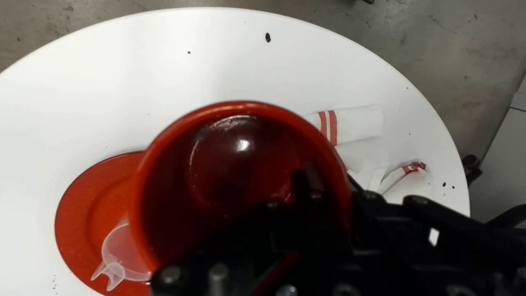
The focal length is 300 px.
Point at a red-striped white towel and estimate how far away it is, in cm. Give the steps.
Position in the image: (347, 124)
Edge pixels: (343, 108), (347, 142)
Size in the image = sqrt((347 - 343)**2 + (142 - 108)**2) = 34 px
Real size ~ 4.8 cm
Depth = focal length * real size / size in the image = 300 * 4.8 / 34 = 42.4 cm
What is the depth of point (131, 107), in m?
0.395
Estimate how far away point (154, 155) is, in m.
0.134
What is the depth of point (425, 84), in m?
1.228
